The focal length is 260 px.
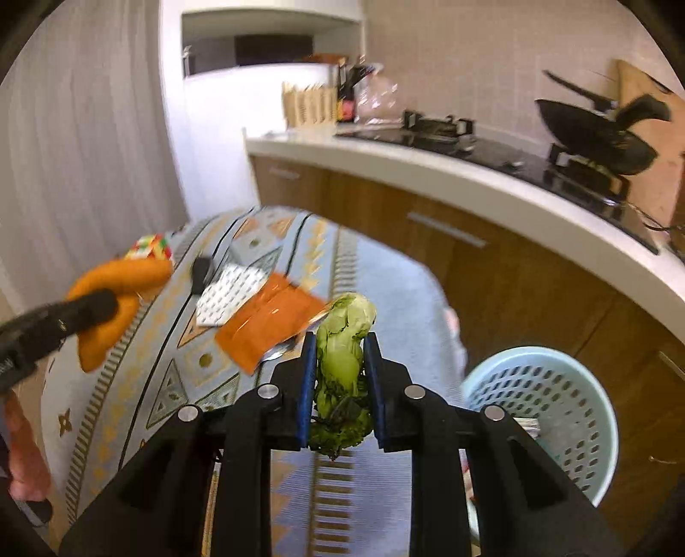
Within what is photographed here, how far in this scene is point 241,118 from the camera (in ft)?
2.277

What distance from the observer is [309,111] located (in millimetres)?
766

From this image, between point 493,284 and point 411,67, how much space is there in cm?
91.4

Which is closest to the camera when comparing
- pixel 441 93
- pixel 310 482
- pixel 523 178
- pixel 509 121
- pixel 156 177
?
pixel 310 482

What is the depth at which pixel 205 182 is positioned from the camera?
0.722 metres

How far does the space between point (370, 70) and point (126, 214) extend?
3.782 ft

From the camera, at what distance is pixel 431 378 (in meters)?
0.225

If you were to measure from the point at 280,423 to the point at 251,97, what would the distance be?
0.920 metres

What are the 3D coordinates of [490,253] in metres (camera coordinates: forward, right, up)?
(0.363, 0.230, 0.039)

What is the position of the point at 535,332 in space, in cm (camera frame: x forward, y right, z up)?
(34.7, 32.2, -8.9)

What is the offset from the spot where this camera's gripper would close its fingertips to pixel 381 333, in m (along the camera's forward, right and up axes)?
(0.138, 0.040, -0.020)

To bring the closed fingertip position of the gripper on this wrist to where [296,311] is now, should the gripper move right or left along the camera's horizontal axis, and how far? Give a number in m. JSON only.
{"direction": "left", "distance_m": 0.049}

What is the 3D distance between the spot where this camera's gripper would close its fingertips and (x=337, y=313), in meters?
0.020

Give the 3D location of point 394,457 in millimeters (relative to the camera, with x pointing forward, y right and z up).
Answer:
(172, 42, -142)

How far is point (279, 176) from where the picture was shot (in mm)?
715

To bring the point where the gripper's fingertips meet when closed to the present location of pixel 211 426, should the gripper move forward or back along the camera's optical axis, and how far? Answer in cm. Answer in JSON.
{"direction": "back", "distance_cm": 6.5}

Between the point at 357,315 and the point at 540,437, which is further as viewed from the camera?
the point at 540,437

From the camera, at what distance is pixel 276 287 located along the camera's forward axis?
0.961ft

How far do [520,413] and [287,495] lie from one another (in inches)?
16.08

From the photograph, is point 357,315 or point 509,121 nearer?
point 357,315

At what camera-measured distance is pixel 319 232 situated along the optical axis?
40.1cm

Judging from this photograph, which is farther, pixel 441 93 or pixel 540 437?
pixel 441 93

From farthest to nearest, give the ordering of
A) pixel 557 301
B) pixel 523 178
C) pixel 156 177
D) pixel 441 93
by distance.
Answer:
pixel 156 177 → pixel 441 93 → pixel 523 178 → pixel 557 301

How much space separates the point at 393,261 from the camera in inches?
13.66

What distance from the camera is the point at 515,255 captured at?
329 mm

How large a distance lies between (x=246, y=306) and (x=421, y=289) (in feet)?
0.663

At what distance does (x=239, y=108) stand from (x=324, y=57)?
44.6cm
